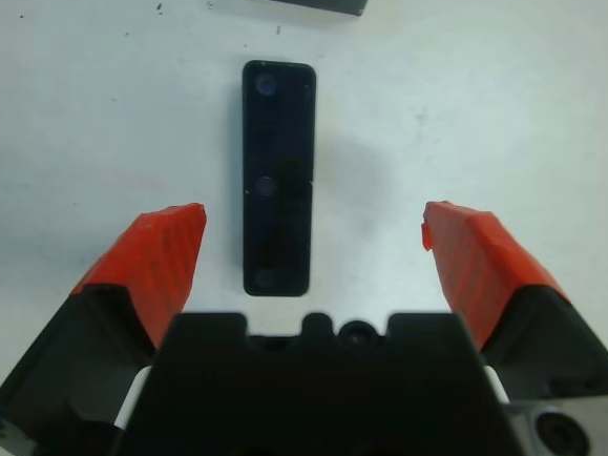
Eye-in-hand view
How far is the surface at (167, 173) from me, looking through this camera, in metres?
0.134m
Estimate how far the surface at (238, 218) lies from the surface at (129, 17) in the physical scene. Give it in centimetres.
8.8cm
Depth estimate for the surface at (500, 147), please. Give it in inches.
5.2in
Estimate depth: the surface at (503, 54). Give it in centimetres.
12.7cm
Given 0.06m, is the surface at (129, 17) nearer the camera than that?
no
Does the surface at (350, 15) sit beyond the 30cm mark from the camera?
no
